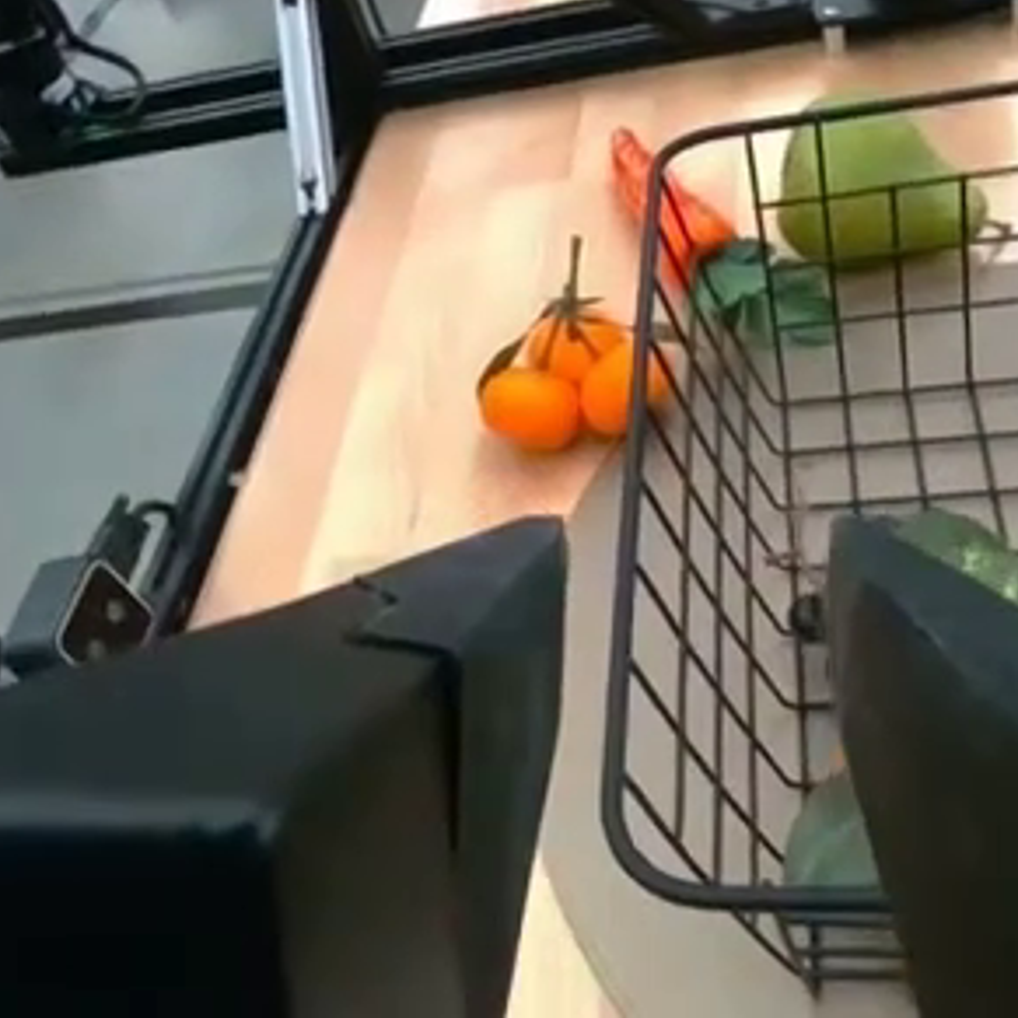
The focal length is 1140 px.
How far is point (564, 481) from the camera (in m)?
0.475
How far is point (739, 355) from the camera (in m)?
0.486
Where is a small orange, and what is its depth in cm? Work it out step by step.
Location: (526, 404)
Edges: (481, 409), (582, 409)
Size in pixels = 582 − 481 = 101 px
Actual size ≈ 4.1 cm
Depth = focal length × actual size ÷ size in pixels = 1140 × 4.1 ÷ 101 = 46.3 cm
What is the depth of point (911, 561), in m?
0.096
